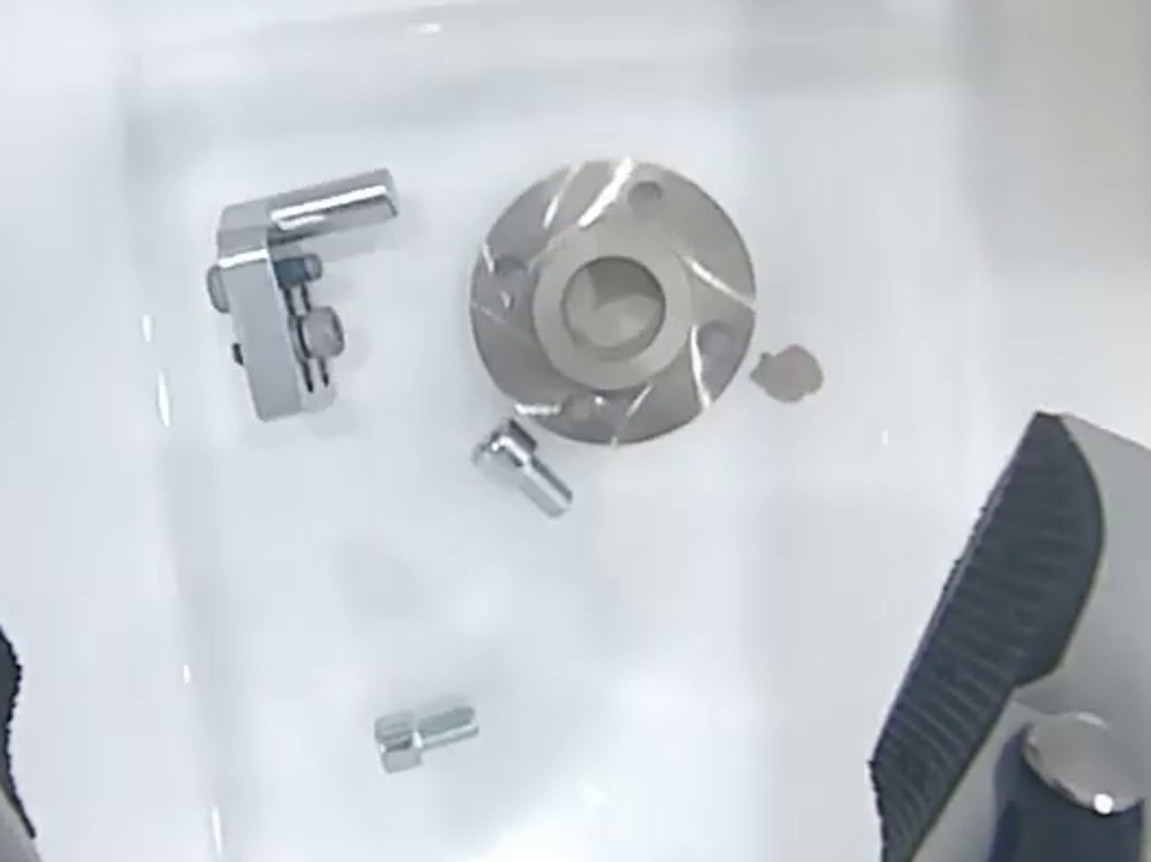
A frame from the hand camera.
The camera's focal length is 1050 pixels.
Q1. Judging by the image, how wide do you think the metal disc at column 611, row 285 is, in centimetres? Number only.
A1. 5.7

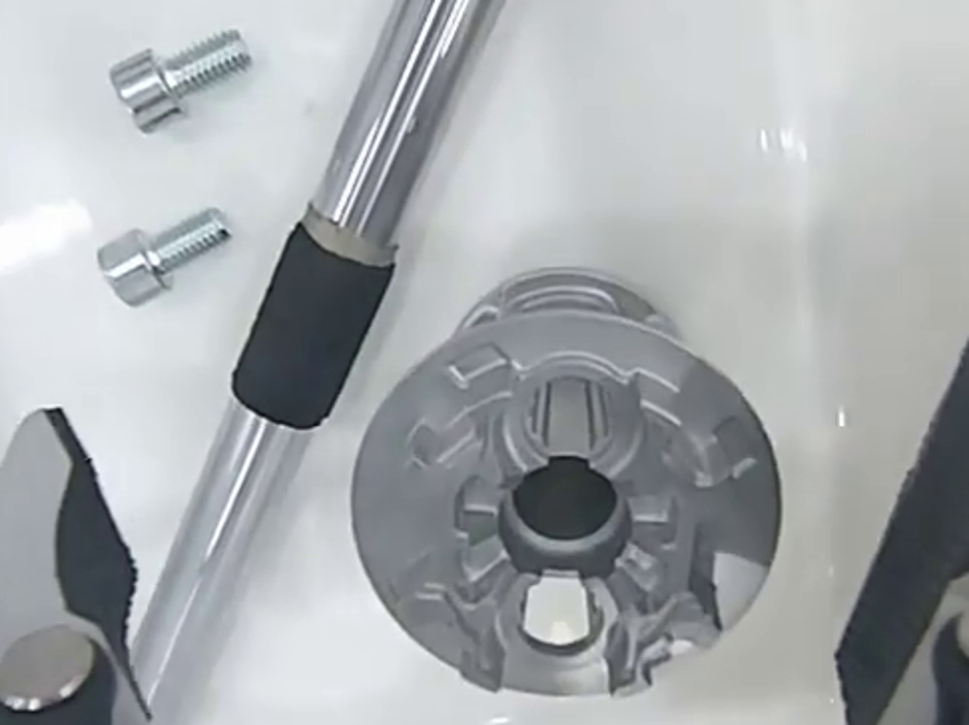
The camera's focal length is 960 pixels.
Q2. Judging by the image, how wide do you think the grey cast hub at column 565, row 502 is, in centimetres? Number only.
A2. 4.9

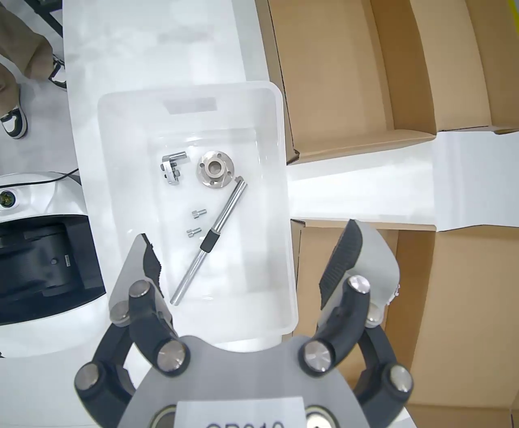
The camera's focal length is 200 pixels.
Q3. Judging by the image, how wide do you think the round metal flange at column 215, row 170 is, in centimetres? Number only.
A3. 5.8

